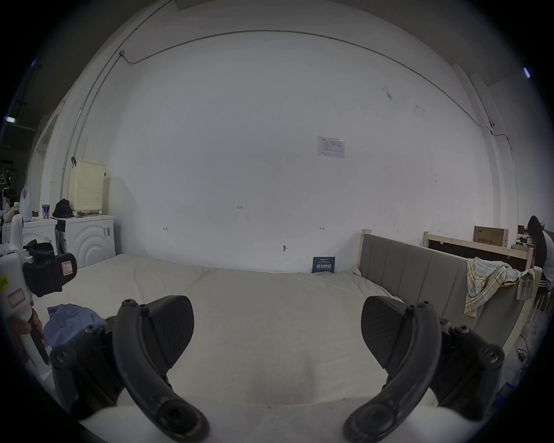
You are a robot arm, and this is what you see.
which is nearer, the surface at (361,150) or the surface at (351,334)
surface at (351,334)

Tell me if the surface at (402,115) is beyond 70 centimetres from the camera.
yes

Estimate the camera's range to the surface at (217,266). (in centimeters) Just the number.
117.4

